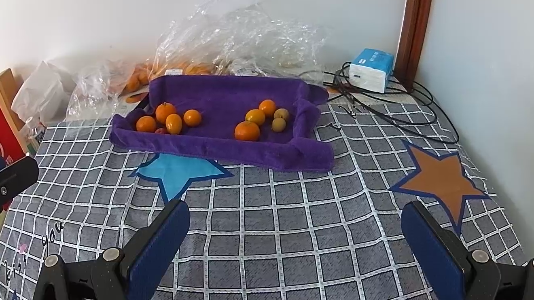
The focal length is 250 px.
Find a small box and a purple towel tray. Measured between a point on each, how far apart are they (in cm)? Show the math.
Small box: pixel (371, 68), depth ≈ 53.7 cm
Purple towel tray: pixel (226, 146), depth ≈ 36.2 cm
Offset across the image ≈ 32.2 cm
Depth offset = 53.7 − 36.2 = 17.5 cm
Straight-line distance = √(offset across the image² + depth offset²) = √(32.2² + 17.5²) = 36.6 cm
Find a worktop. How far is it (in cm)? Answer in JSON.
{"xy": [291, 238], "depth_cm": 28.2}
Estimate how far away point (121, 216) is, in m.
0.28
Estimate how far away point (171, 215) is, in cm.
9.0
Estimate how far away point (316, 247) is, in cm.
27.1
